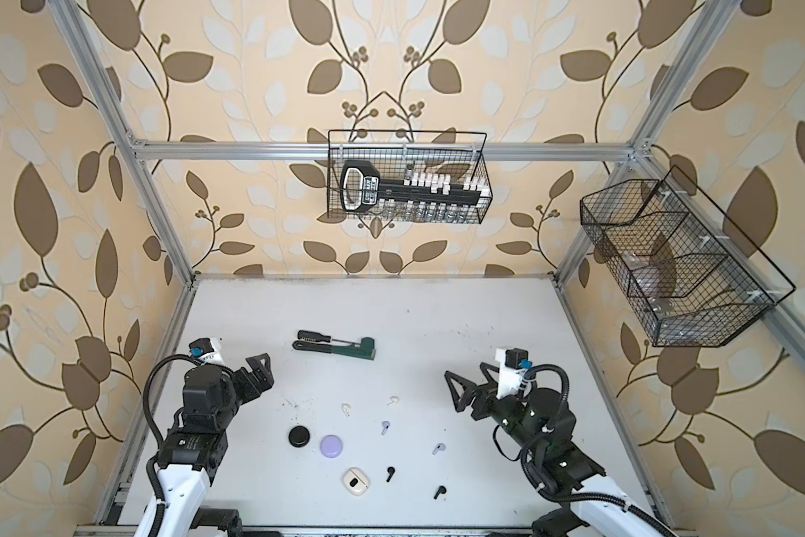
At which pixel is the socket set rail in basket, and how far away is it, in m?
(418, 194), 0.846 m
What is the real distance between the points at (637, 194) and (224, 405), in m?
1.041
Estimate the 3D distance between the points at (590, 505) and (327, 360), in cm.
65.0
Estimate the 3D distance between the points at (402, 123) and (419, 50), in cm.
14.6
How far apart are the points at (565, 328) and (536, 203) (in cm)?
35.9
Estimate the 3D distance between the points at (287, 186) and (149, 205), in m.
0.369
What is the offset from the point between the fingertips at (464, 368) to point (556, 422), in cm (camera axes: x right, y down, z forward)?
7.2, 5.1, -21.7
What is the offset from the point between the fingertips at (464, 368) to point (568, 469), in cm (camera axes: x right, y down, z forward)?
9.9, 12.6, -19.9
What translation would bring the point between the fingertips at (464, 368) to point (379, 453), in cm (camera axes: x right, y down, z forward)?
-16.5, 20.4, 8.9
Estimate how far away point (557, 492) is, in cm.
59.2
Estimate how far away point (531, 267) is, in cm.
123.8
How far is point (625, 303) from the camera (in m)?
0.754
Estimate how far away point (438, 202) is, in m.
0.877
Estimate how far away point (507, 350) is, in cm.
68.8
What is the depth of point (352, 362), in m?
1.026
